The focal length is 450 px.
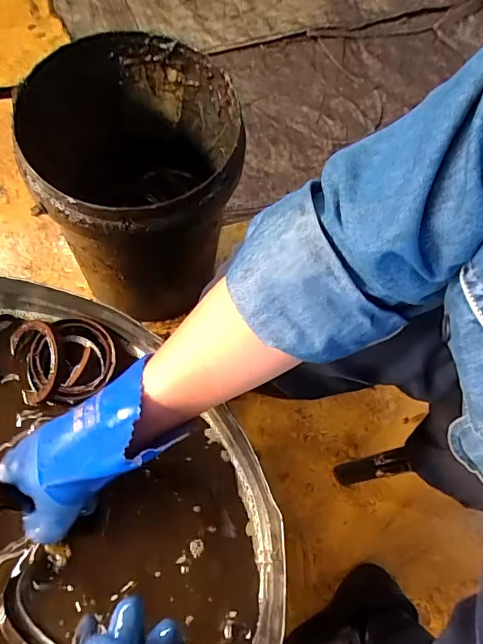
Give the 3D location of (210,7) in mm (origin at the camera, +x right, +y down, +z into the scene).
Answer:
(-67, -620, 968)

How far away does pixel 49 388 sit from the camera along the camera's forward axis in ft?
1.417

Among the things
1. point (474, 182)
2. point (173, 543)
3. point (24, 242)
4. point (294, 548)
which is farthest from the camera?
point (24, 242)

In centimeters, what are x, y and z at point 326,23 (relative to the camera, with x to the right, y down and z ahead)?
(17.0, -61.3, 102.8)

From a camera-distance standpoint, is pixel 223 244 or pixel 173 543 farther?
pixel 223 244

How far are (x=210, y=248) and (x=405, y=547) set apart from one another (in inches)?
22.35

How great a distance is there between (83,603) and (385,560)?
1.652 ft

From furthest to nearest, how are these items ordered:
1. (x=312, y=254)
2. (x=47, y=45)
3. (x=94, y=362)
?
(x=47, y=45)
(x=94, y=362)
(x=312, y=254)

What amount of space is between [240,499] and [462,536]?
0.490 meters

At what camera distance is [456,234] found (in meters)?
0.232

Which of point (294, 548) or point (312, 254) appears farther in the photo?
point (294, 548)

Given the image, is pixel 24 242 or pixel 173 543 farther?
pixel 24 242

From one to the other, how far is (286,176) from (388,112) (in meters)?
0.295

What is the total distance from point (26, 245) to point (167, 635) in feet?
2.427

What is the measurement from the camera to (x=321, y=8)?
40.31 inches

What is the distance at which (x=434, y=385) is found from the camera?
0.455m

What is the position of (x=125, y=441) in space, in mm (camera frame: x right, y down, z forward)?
(-77, 80, 282)

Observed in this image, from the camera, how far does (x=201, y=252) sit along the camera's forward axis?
0.685 m

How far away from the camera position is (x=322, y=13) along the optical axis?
3.372ft

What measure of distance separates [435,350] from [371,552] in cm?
44.8

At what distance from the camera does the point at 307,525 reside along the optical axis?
0.705m

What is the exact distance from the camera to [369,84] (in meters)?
1.029

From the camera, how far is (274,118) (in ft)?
3.117
